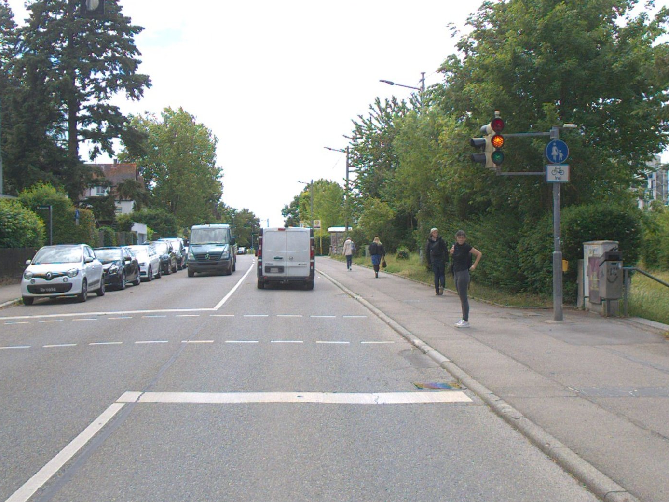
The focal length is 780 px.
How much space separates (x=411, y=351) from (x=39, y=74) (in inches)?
1783

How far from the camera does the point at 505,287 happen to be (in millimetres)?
21664

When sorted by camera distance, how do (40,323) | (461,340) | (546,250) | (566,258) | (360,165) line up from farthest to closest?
(360,165)
(546,250)
(566,258)
(40,323)
(461,340)

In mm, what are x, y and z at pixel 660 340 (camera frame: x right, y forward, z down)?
(4796, 11585, 1248)

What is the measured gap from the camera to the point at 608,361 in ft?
32.2

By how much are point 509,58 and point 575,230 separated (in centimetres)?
406

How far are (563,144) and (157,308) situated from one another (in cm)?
1010

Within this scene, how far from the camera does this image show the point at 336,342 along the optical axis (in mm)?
12070

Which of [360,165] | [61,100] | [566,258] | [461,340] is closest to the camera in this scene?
[461,340]

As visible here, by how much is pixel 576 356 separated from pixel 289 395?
4.20 m

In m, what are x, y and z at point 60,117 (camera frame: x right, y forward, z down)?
(-18.76, 52.80, -8.70)

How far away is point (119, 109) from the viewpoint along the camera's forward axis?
52671 mm

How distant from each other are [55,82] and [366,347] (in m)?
47.5

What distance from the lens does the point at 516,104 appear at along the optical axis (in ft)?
63.2

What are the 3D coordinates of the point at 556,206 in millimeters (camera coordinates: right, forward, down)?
(5331, 18830, -1027)

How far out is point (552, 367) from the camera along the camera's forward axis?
927 cm

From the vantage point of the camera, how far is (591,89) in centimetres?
1803

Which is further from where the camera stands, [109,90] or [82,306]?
[109,90]

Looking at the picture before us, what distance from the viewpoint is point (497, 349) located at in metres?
10.9

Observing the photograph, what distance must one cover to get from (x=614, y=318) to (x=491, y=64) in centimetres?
658

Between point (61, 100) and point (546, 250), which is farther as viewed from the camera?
point (61, 100)

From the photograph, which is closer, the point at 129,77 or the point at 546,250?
the point at 546,250

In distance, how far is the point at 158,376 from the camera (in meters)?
8.88
